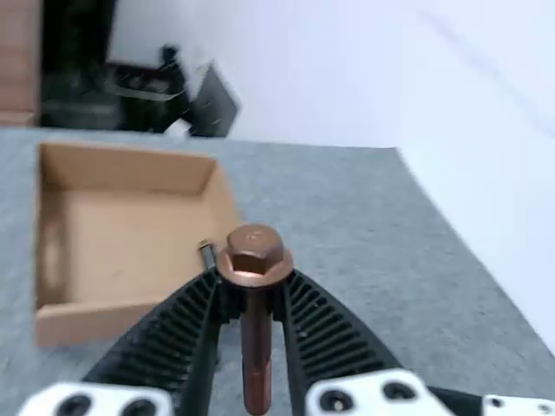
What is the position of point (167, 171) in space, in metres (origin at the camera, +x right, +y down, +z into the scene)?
(-0.126, -0.041, 0.495)

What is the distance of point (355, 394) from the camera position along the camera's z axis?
0.245 feet

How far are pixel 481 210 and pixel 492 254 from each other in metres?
0.077

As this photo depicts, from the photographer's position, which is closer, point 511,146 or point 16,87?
point 511,146

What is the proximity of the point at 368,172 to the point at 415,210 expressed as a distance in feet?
0.374

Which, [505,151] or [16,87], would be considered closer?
[505,151]

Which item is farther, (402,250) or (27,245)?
(402,250)

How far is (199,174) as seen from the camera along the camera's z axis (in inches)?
20.25

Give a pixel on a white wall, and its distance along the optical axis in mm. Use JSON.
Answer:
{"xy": [363, 60], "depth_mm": 919}

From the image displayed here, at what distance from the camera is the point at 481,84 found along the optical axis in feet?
2.246

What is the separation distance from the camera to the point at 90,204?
48.8cm

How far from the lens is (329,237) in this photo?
0.592 meters

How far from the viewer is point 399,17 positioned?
0.831 meters

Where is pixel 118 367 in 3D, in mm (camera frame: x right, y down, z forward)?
(-32, 35, 84)

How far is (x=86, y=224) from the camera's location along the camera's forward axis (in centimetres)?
46.8

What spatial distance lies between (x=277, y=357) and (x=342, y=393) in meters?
0.367

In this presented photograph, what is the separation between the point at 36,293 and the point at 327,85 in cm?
85.3

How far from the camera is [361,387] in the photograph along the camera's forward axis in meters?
0.076
